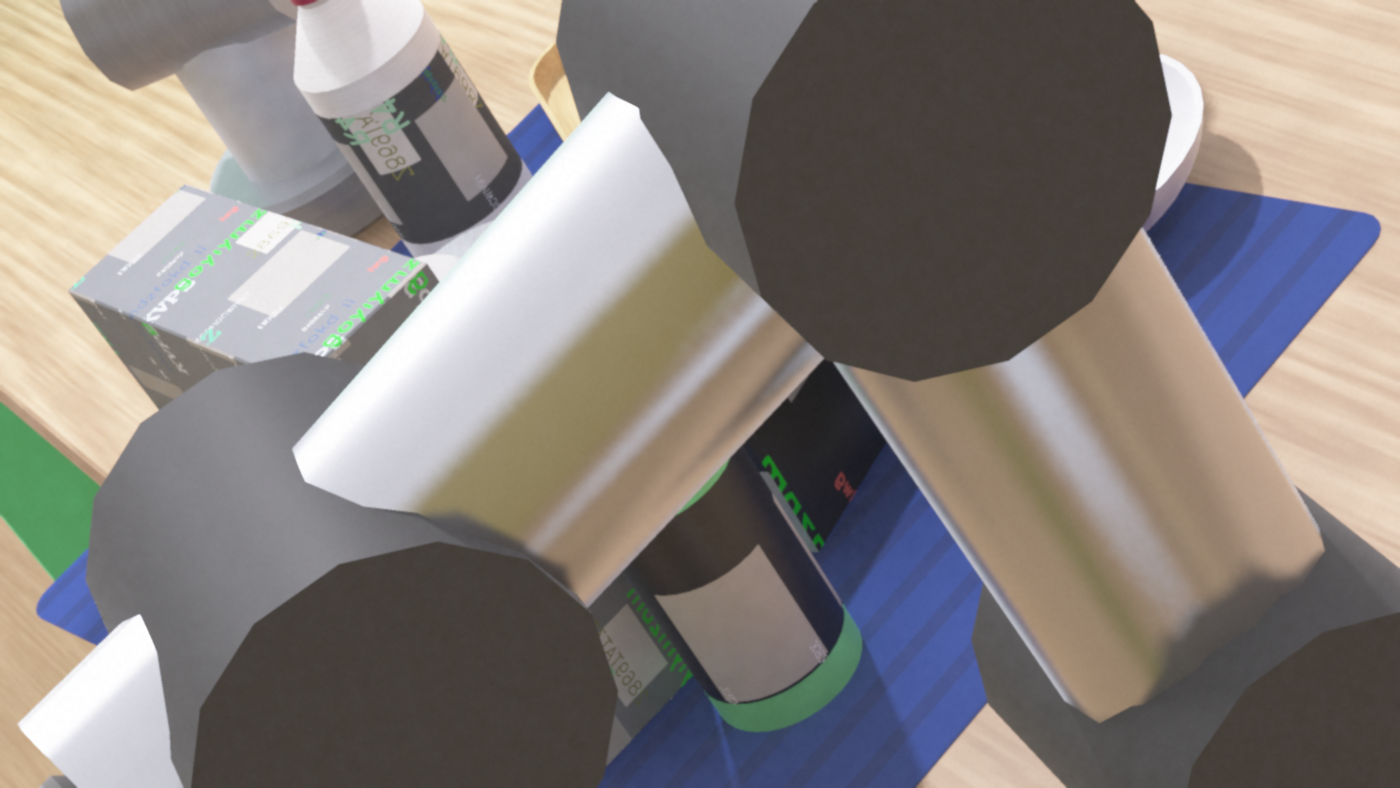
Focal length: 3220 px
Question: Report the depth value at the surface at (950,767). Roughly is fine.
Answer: Approx. 1.1 m.

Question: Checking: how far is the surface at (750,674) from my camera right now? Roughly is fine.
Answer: Approx. 1.1 m.

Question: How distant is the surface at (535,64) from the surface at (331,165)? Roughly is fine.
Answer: Approx. 0.1 m.

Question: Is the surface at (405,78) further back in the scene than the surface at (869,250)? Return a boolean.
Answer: True

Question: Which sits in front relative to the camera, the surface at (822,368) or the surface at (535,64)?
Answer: The surface at (822,368).

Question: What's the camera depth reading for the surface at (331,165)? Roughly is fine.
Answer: Approx. 1.6 m.

